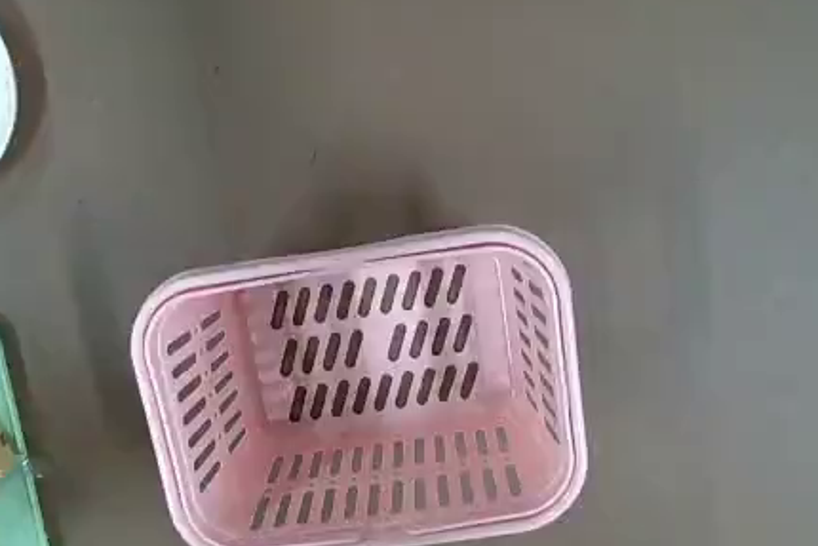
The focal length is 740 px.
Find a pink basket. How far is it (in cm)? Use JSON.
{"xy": [373, 396], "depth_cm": 62.4}
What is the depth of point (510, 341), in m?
0.60
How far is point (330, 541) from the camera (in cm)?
48.9
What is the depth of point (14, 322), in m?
0.62
